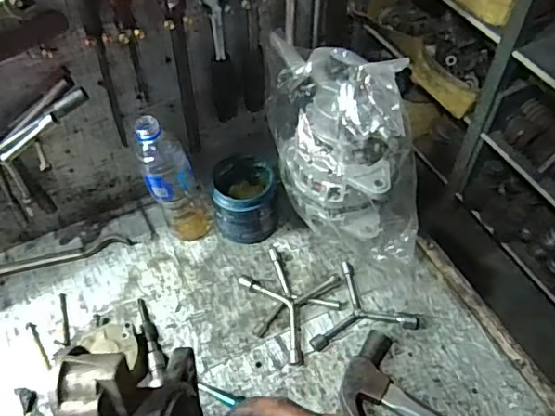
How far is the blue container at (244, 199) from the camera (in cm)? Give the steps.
Edges: (244, 155), (244, 244)
True span parallel to the image plane: about 12.7 cm
Apparent span = 244 - 155 = 89 px
Focal length: about 530 px
Distance = focal length * true span / apparent span = 530 * 12.7 / 89 = 75.6 cm
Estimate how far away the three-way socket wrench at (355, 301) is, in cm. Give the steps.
Edges: (309, 343), (420, 320)
True span parallel to the image plane: about 15.1 cm
Apparent span = sqrt((420 - 309)^2 + (343 - 320)^2) = 113 px
Distance = focal length * true span / apparent span = 530 * 15.1 / 113 = 70.8 cm
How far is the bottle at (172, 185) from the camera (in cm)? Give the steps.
Edges: (143, 115), (196, 240)
True span parallel to the image plane: about 18.3 cm
Apparent span = sqrt((196 - 143)^2 + (240 - 115)^2) = 136 px
Distance = focal length * true span / apparent span = 530 * 18.3 / 136 = 71.3 cm
